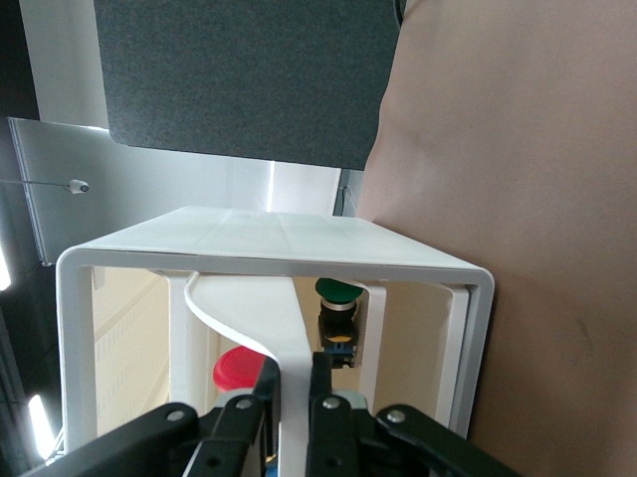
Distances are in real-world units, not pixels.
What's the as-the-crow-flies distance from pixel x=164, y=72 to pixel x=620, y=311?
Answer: 2693 mm
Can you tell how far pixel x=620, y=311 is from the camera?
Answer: 186 mm
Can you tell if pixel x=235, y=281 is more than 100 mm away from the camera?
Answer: yes
